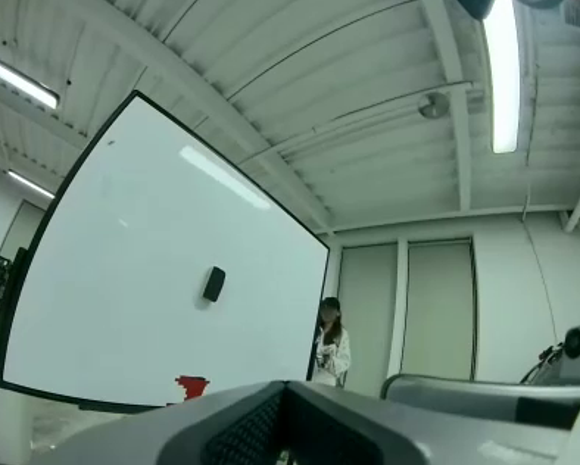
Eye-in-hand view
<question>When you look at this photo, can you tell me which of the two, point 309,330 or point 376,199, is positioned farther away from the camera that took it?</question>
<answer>point 376,199</answer>
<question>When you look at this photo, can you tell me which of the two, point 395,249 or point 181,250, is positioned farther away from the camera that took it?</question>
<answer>point 395,249</answer>
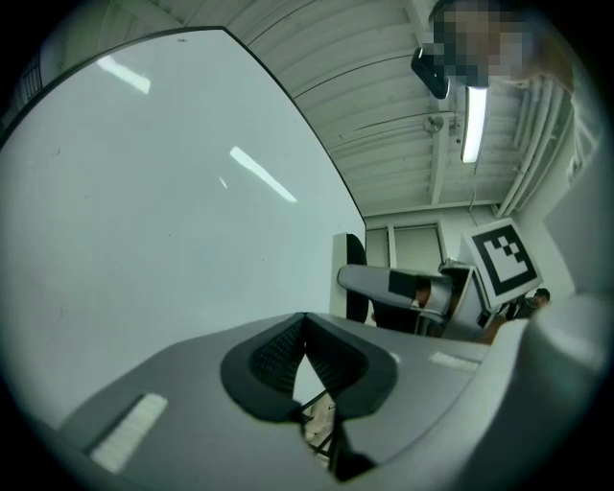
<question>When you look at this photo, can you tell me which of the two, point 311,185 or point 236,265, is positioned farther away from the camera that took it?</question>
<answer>point 311,185</answer>
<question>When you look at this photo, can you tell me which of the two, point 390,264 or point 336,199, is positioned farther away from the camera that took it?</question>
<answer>point 390,264</answer>
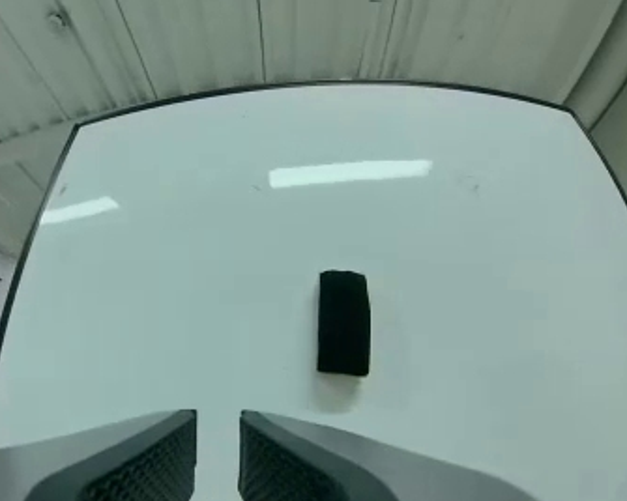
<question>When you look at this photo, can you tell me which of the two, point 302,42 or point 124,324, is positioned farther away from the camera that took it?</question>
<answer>point 302,42</answer>
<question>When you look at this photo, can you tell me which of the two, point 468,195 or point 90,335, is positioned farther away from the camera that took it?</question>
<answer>point 468,195</answer>
